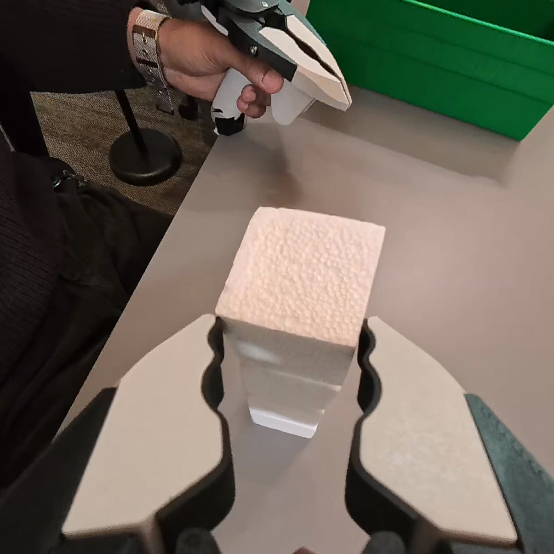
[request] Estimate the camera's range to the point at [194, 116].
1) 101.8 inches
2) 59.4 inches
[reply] 2
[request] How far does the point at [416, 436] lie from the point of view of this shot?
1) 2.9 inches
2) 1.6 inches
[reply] 1
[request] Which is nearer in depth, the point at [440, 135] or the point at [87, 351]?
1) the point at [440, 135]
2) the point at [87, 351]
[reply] 2
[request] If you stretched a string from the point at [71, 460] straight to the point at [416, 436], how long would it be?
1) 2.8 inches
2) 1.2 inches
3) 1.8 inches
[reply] 1
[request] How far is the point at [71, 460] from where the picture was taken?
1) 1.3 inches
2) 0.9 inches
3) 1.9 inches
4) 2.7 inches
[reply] 4
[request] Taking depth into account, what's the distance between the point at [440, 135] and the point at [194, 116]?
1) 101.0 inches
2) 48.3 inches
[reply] 2
